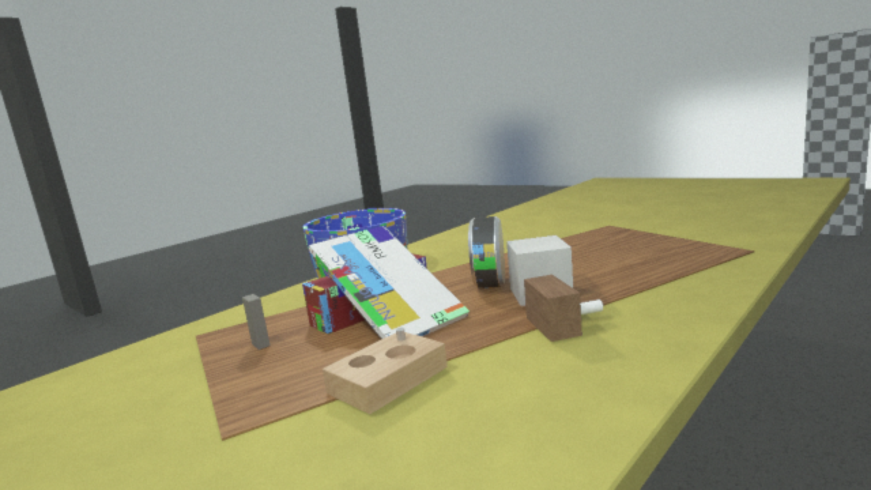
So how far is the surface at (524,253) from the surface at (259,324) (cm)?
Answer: 28.2
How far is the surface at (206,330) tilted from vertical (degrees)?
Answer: 87
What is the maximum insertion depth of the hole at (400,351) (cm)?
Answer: 0.9
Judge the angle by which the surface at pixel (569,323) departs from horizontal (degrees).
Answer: 90
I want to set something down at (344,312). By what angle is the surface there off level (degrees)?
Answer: 90
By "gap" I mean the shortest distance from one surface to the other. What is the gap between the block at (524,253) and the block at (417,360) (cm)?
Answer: 14.6
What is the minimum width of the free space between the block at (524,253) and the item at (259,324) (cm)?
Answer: 26.6
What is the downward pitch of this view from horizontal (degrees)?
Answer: 14
